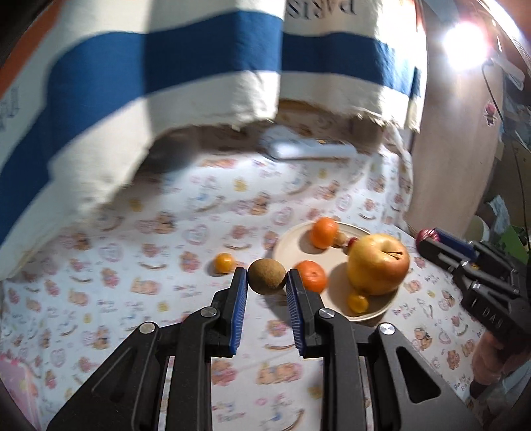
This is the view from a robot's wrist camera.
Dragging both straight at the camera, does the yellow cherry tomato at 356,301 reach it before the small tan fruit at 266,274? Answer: no
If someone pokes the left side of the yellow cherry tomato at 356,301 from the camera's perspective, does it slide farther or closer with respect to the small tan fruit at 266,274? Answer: farther
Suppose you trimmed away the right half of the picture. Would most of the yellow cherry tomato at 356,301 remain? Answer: no
